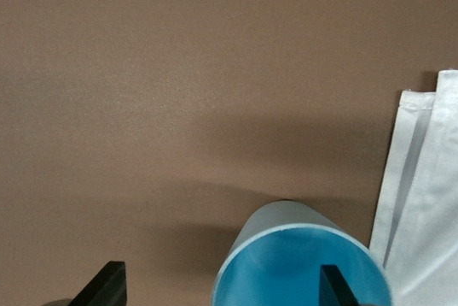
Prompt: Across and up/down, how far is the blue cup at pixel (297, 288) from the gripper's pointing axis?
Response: Right by 0.044 m / down by 0.027 m.

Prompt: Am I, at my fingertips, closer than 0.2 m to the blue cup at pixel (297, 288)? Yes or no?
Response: Yes.

